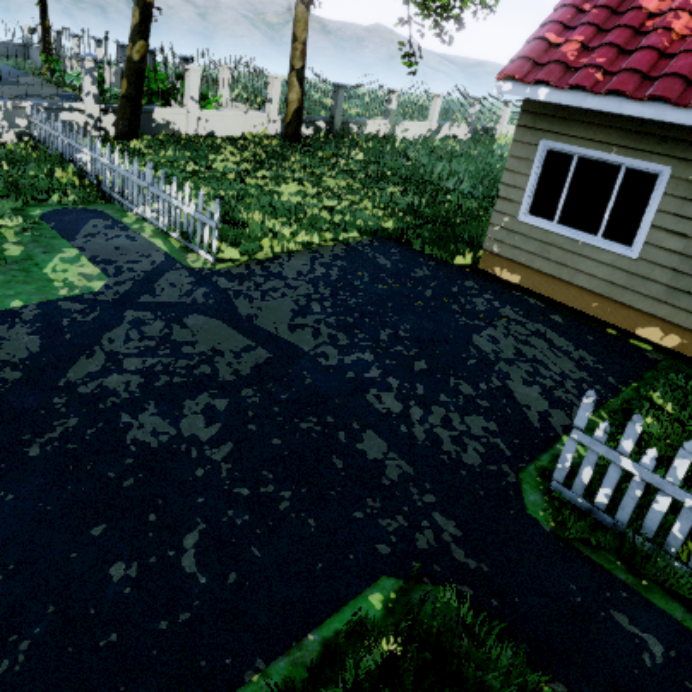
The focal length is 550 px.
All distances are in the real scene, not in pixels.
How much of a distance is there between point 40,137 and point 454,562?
14.6m

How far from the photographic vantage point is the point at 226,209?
408 inches

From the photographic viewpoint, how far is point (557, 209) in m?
9.16

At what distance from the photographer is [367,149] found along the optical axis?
1839cm

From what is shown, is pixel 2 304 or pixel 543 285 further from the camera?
pixel 543 285

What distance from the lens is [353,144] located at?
2028 cm

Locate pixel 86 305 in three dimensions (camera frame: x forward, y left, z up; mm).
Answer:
(6915, 3396, 548)

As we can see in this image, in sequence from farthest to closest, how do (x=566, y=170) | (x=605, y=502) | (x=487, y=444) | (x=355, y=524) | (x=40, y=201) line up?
1. (x=40, y=201)
2. (x=566, y=170)
3. (x=487, y=444)
4. (x=605, y=502)
5. (x=355, y=524)

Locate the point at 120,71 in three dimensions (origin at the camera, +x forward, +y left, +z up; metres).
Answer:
(26.47, 11.85, 14.48)

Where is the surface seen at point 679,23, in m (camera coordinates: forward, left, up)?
(7.65, -4.74, 4.64)

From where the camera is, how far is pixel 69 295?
7101 mm

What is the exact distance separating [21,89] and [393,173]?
19.5 m

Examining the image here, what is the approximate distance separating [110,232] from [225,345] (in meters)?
4.34

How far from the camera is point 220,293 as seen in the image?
784 centimetres

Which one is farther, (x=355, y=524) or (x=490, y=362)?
(x=490, y=362)

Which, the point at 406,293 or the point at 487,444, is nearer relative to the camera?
the point at 487,444

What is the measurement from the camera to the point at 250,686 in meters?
3.48

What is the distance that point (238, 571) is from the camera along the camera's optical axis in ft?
13.4

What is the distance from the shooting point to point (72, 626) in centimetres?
359

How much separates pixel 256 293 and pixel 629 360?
526 cm

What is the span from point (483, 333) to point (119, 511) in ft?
17.5

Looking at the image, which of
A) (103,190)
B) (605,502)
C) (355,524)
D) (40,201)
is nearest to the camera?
(355,524)

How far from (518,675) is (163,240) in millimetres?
7986
